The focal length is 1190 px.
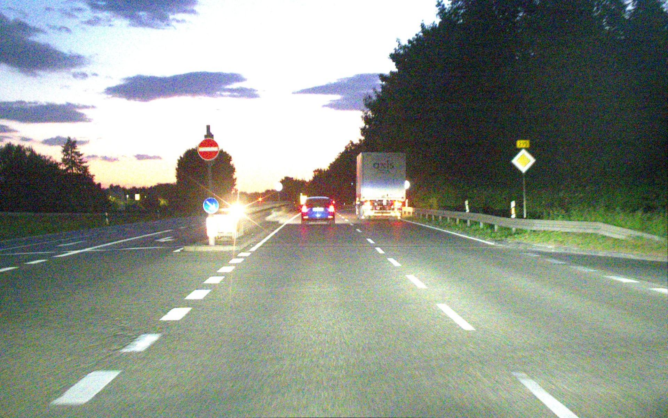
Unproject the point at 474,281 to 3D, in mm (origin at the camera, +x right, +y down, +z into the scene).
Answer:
(2695, 1450, 22589)

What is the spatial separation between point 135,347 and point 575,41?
29.5 metres

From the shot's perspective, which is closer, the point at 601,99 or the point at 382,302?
the point at 382,302

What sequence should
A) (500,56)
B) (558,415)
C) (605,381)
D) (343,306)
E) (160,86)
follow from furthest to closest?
(500,56)
(160,86)
(343,306)
(605,381)
(558,415)

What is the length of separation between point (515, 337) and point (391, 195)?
176 ft

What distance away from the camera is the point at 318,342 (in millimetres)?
13224

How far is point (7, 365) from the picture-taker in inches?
453

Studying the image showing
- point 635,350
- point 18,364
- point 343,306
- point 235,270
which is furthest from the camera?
point 235,270

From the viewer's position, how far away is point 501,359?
11894 millimetres

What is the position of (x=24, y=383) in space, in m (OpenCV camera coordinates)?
(-2.65, 1.53, 10.30)

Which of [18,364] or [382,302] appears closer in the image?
[18,364]

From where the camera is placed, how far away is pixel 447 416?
29.0 ft

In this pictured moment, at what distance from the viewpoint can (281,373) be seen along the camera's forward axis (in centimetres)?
1083

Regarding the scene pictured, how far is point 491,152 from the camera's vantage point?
58.5 metres

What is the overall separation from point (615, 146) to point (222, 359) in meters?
28.6

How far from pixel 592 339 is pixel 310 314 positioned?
14.8 ft

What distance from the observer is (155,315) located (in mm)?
16361

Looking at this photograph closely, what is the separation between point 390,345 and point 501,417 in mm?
4361

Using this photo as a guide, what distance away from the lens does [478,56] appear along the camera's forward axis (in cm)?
5578

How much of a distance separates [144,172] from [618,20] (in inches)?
633

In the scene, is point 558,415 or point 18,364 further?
point 18,364

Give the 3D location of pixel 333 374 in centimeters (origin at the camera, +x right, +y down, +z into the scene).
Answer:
(2, 154, 1088)

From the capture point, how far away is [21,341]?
1347 centimetres
